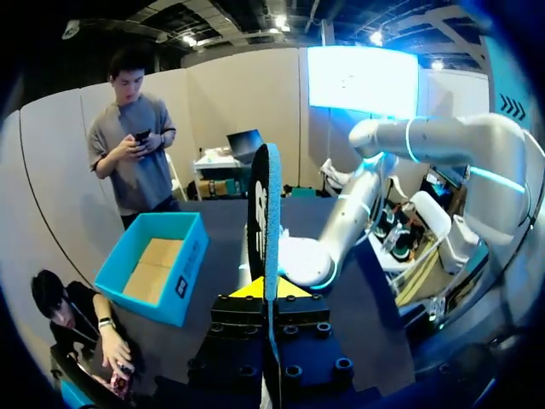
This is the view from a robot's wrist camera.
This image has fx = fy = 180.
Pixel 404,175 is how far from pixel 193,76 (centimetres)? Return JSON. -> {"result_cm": 301.0}
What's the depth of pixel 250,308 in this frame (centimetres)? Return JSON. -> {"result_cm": 7.8}
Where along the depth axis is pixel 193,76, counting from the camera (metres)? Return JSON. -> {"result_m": 1.729}
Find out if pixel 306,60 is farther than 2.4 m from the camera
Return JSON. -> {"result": false}
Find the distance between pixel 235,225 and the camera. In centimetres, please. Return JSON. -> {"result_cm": 76.3}
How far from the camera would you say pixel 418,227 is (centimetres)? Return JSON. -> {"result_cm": 89.6}
